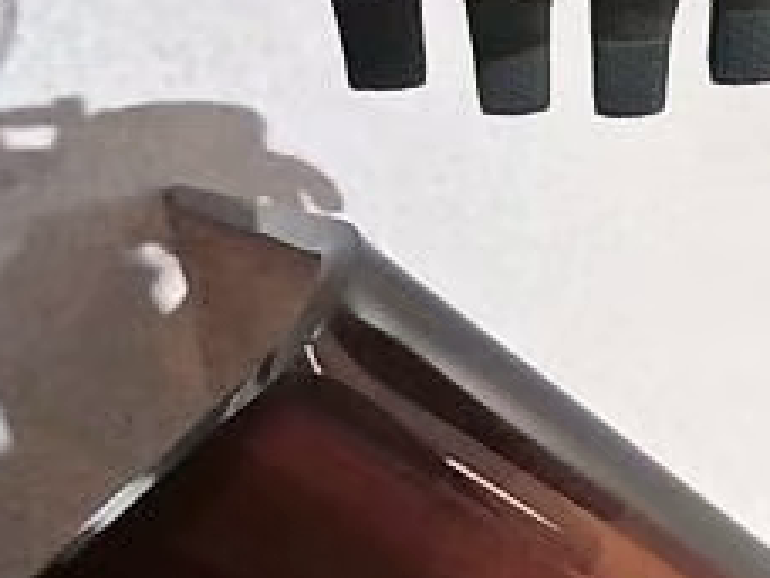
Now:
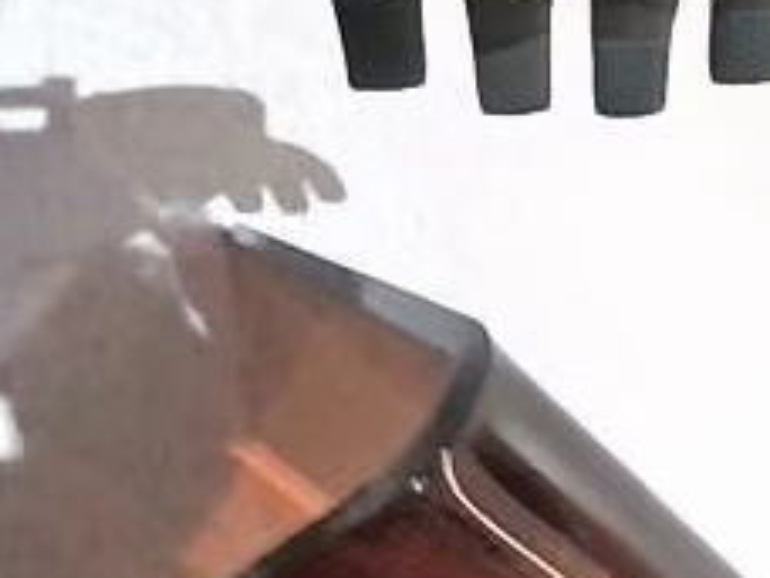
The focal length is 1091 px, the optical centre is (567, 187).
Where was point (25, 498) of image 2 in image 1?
out of view
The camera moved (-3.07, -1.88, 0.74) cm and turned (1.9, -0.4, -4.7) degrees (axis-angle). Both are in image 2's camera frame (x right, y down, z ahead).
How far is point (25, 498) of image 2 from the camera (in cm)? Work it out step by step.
Same point in image 1: out of view, so can't triangulate
Estimated depth ≈ 52.3 cm
